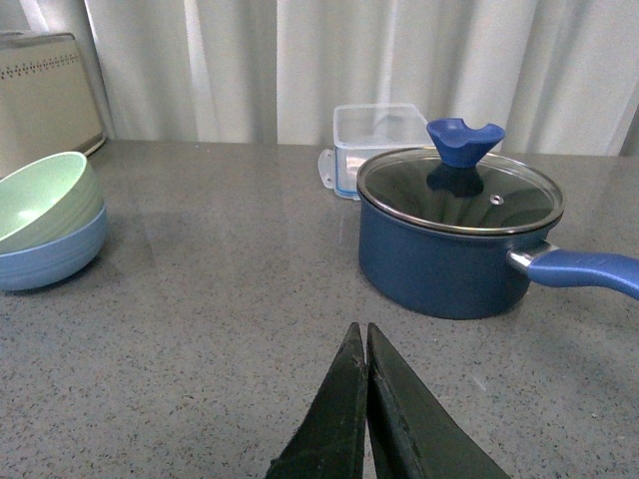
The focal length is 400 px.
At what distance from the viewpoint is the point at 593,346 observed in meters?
0.29

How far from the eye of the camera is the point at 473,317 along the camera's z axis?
1.010 feet

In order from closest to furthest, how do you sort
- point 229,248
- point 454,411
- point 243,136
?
point 454,411
point 229,248
point 243,136

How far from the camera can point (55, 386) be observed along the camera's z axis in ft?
0.85

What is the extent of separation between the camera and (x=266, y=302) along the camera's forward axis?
33.1 centimetres

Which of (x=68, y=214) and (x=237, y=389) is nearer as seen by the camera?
(x=237, y=389)

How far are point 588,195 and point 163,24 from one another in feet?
2.20

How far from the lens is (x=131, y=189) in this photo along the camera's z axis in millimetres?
535

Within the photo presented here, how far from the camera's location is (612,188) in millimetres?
540

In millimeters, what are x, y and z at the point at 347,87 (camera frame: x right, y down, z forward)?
(46, -258, 652)

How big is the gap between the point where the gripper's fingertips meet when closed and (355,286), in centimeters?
25.0

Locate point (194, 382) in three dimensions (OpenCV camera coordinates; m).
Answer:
(-0.083, 0.091, 0.261)

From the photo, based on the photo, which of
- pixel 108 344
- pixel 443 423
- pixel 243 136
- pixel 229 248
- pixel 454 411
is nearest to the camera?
pixel 443 423

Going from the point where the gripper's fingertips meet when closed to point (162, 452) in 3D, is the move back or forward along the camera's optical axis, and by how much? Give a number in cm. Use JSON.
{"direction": "forward", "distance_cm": 12.0}

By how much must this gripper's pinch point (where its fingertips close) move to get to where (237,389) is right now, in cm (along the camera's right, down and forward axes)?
(-6.1, 7.2, 15.6)

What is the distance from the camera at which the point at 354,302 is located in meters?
0.33

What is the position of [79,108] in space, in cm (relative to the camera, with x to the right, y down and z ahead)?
(-38.0, -21.5, 62.1)

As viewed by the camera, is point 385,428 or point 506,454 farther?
point 506,454

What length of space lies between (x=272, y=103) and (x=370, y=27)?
196mm

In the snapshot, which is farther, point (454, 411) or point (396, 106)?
point (396, 106)

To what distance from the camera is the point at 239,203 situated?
0.49 meters

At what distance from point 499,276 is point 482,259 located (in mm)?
24

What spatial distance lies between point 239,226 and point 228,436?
0.25 m

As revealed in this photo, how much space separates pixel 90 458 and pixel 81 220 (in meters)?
0.19

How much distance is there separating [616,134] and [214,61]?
2.145 feet

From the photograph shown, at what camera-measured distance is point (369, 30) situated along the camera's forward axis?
59.8cm

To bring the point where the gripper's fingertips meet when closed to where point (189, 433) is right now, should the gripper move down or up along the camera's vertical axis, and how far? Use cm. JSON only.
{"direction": "down", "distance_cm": 8.8}
